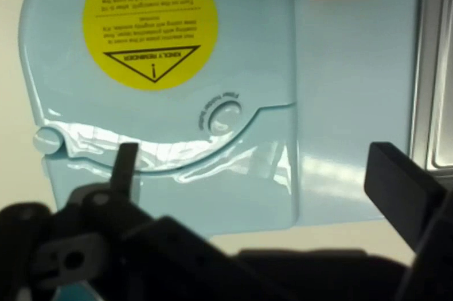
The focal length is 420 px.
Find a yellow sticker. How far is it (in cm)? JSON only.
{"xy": [149, 22], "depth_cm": 19.8}
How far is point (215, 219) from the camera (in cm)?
24.0
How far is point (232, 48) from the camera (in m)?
0.203
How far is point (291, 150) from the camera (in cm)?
22.4
